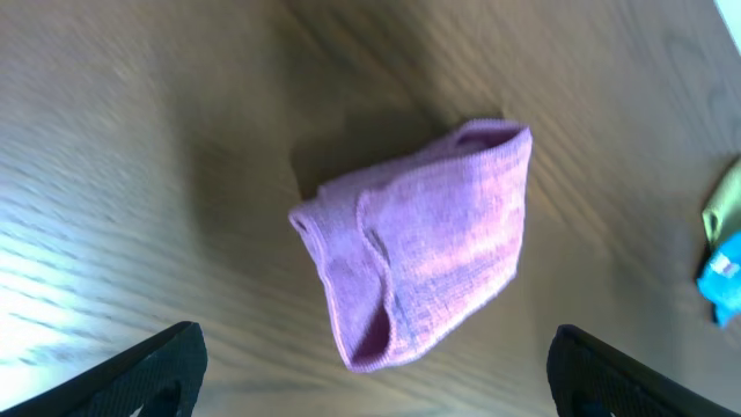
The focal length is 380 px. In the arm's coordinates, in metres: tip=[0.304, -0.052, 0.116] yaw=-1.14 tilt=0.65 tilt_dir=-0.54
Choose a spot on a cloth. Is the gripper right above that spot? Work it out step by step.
Cloth: at (408, 226)
Spot straight below the gripper: (246, 248)
Offset right in the image ~ 0.071 m
Offset up in the image ~ 0.014 m
Image right, in the arm's axes = (cos(yaw), sin(yaw)) = (cos(-1.14), sin(-1.14)) = (0.418, -0.909)
Image up, in the arm's axes = (-sin(yaw), cos(yaw)) = (0.909, 0.418)
Move = offset right * image right + offset up * image up = 0.071 * (0.418, -0.909) + 0.014 * (0.909, 0.418) = (0.042, -0.059) m
Goal = tip + move = (0.304, -0.052) + (0.042, -0.059) = (0.346, -0.111) m
Length of the move = sqrt(0.042**2 + (-0.059)**2) = 0.072 m
Lined up (within 0.02 m)? 0.072 >= 0.02, so no
